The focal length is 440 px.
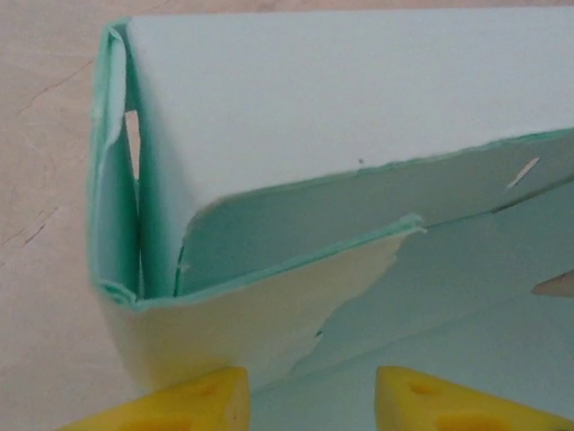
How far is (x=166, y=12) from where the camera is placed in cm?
22.1

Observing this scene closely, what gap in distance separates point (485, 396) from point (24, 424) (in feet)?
0.387

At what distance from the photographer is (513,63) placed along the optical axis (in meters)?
0.073

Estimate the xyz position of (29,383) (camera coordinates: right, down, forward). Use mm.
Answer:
(-72, 47, 125)

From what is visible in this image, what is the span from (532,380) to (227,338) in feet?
0.452

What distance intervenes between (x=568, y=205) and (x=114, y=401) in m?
0.205

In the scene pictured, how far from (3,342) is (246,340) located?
0.295ft

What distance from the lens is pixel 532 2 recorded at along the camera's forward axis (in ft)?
1.027

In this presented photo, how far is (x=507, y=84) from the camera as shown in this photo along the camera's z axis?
69 mm

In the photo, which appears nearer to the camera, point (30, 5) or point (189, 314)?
point (189, 314)

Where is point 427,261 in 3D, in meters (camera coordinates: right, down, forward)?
(0.056, 0.018, 0.172)

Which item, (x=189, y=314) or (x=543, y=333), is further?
(x=543, y=333)

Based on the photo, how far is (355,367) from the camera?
14.6cm

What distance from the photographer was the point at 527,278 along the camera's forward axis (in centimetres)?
17.8

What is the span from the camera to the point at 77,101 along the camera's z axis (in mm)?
181

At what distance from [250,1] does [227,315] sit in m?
0.217

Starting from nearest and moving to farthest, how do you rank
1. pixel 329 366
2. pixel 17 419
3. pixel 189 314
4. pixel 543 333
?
1. pixel 189 314
2. pixel 17 419
3. pixel 329 366
4. pixel 543 333

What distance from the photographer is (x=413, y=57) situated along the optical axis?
0.068 m

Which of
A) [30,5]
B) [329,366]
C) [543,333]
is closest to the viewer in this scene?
[329,366]

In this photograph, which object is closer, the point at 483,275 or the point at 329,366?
the point at 329,366

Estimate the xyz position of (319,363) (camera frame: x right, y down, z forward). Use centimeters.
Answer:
(1.1, 4.9, 14.5)

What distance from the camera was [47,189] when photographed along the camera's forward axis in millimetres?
158

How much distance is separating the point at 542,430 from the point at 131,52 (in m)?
0.080
